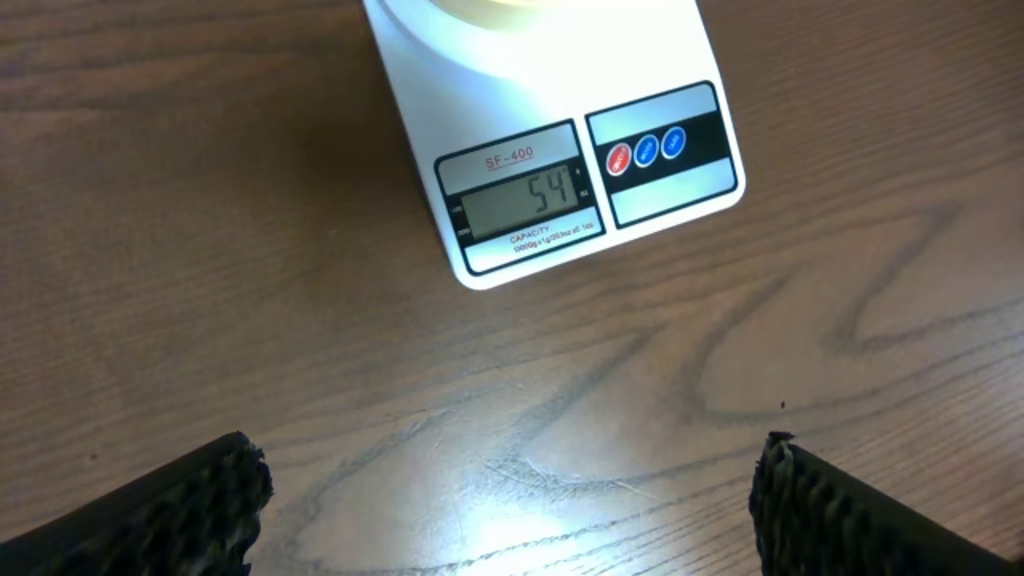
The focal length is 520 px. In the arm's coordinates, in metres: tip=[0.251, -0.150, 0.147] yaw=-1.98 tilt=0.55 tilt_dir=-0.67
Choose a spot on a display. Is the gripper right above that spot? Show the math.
Display: pixel (535, 197)
Going straight down, the gripper lands at: (462, 382)
Error right in the image ≈ 0.031 m
Error up in the image ≈ 0.087 m
Image right, in the arm's axes = (cos(yaw), sin(yaw)) = (cos(-1.98), sin(-1.98)) = (-0.398, -0.917)
Image up, in the arm's axes = (-sin(yaw), cos(yaw)) = (0.917, -0.398)
Move = error right × image right + error up × image up = 0.031 × (-0.398, -0.917) + 0.087 × (0.917, -0.398) = (0.067, -0.063) m
Target = tip + move = (0.251, -0.150) + (0.067, -0.063) = (0.318, -0.213) m
Distance to move = √(0.067² + (-0.063)²) = 0.092 m
Lined up (within 0.02 m)? 0.092 ≥ 0.02, so no
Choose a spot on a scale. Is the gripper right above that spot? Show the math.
Scale: pixel (564, 106)
Going straight down, the gripper lands at: (462, 382)
Error right in the image ≈ 0.043 m
Error up in the image ≈ 0.128 m
Image right, in the arm's axes = (cos(yaw), sin(yaw)) = (cos(-1.98), sin(-1.98)) = (-0.398, -0.917)
Image up, in the arm's axes = (-sin(yaw), cos(yaw)) = (0.917, -0.398)
Move = error right × image right + error up × image up = 0.043 × (-0.398, -0.917) + 0.128 × (0.917, -0.398) = (0.100, -0.090) m
Target = tip + move = (0.251, -0.150) + (0.100, -0.090) = (0.351, -0.240) m
Distance to move = √(0.100² + (-0.090)²) = 0.135 m
Lined up (within 0.02 m)? 0.135 ≥ 0.02, so no
